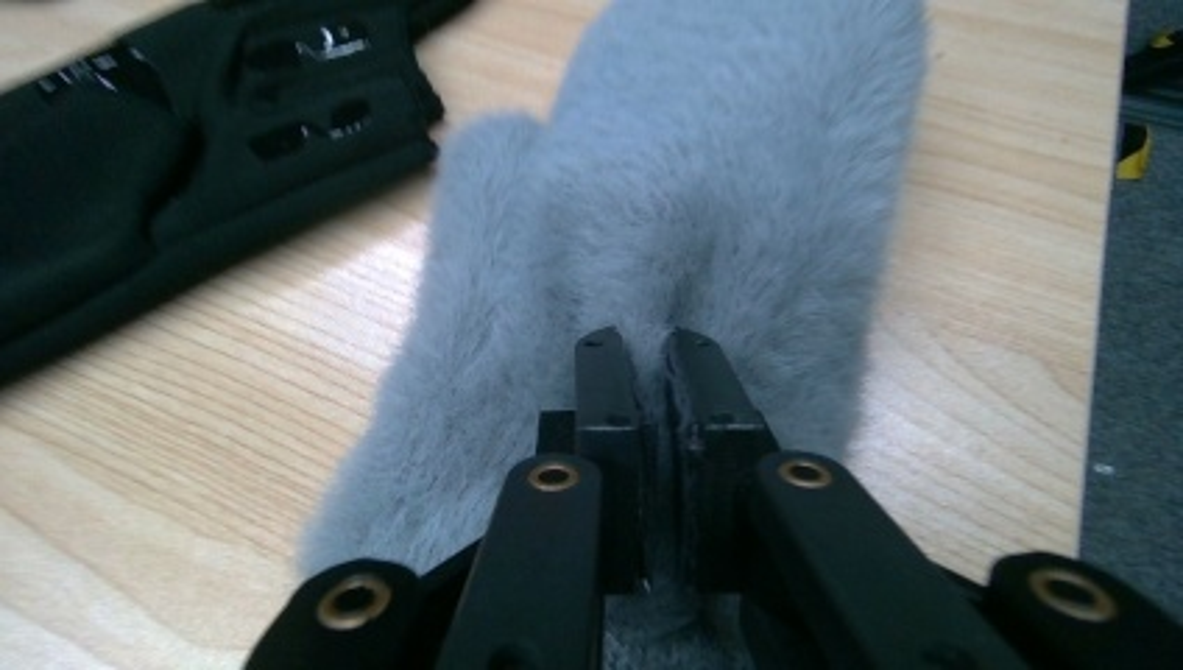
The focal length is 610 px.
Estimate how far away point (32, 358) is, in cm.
13.4
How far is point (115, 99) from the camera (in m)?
0.152
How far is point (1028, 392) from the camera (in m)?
0.126
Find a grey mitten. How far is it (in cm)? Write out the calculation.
Position in the image: (698, 210)
Endpoints: (428, 253), (866, 337)
Apparent size = sqrt((866 - 428)^2 + (337 - 253)^2) = 446 px
Physical size: about 9.5 cm
Depth = focal length * physical size / apparent size = 610 * 9.5 / 446 = 13.0 cm
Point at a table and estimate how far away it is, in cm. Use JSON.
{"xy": [210, 420], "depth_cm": 13.3}
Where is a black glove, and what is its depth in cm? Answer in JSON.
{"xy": [179, 154], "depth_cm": 14.7}
